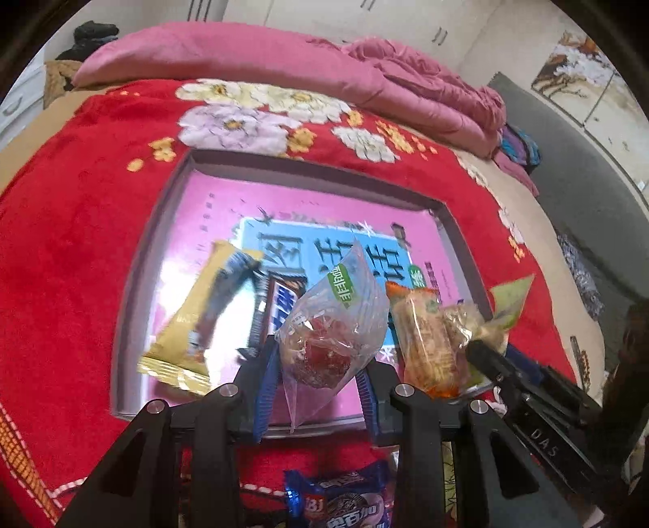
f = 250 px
Q1. Tell me the distance from the viewpoint to the spot at pixel (488,214). In centimeters, please.
A1. The spot at pixel (488,214) sits about 37.3 cm away.

Q2. What's the z-distance of the spot at pixel (110,297) from the camera? In centimeters, please.
A2. Somewhere near 13.3 cm.

Q3. Who's closer to the camera, the spot at pixel (396,169) or the spot at pixel (451,81)?
A3. The spot at pixel (396,169) sits closer.

Q4. Given 6 cm, is the spot at pixel (181,377) nearer the camera than that?
A4. no

Q5. Estimate the distance from the camera to the spot at pixel (473,111). In centimeters, please.
A5. Its depth is about 60.9 cm.

Q6. What's the range from the camera to the spot at pixel (231,405)? In centimeters, please.
A6. 7.0 cm.

